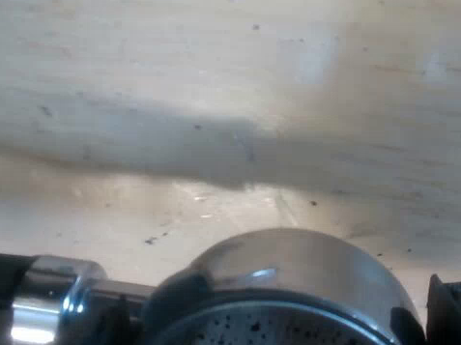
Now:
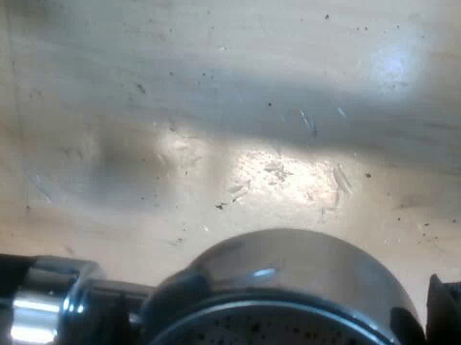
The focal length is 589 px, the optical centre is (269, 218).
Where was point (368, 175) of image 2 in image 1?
[313, 203]
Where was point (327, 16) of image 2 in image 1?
[256, 27]
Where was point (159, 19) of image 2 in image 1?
[61, 32]
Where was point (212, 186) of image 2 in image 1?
[138, 219]
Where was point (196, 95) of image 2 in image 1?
[112, 117]
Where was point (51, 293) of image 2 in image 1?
moved
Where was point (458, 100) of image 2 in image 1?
[408, 119]
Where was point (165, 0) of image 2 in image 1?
[66, 9]
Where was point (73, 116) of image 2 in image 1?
out of view
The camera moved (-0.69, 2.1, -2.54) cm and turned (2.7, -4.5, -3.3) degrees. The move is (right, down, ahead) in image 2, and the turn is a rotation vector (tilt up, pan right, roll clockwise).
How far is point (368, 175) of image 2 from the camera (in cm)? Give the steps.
Same point in image 1: (313, 203)
Lens distortion: small
With the camera's turn undone = (313, 203) rotated by (-2.7, 4.5, 3.3) degrees = (360, 235)
Parallax in y = 235 - 175 = 60 px
Pixels from centre = 235 - 218 = 17 px
Depth = (focal length * move down - pixels from centre * move ahead) / parallax = (589 * 2.1 - 17 * (-2.54)) / 60 = (1236.9 - (-43.18)) / 60 = 1280.08 / 60 = 21.3 cm
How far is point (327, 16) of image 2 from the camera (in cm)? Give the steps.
Same point in image 1: (256, 27)
Lens distortion: small
With the camera's turn undone = (256, 27) rotated by (-2.7, 4.5, 3.3) degrees = (312, 58)
Parallax in y = 58 - 16 = 42 px
Pixels from centre = 58 - 218 = -160 px
Depth = (focal length * move down - pixels from centre * move ahead) / parallax = (589 * 2.1 - (-160) * (-2.54)) / 42 = (1236.9 - 406.4) / 42 = 830.5 / 42 = 19.8 cm
